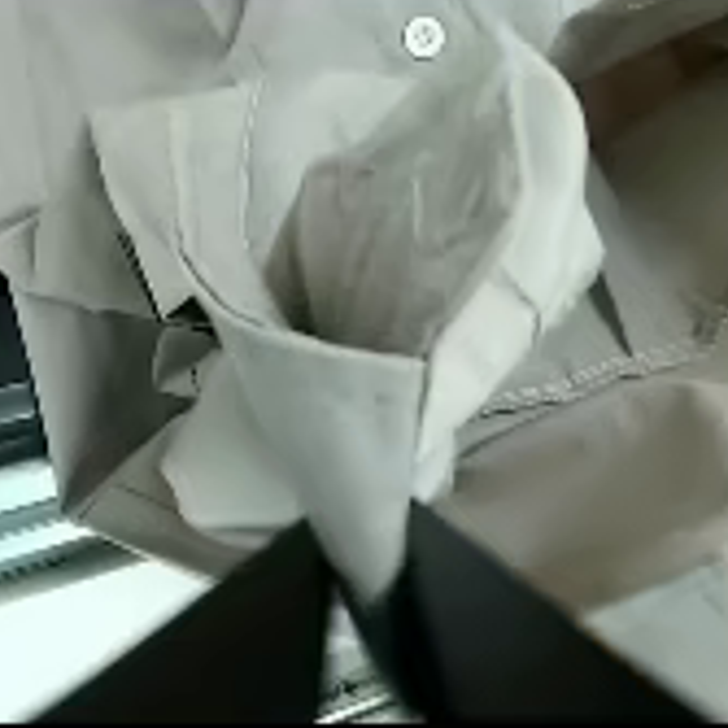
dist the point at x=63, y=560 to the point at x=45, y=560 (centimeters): 0.6
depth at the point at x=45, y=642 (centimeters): 35.5
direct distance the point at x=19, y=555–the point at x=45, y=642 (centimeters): 3.1
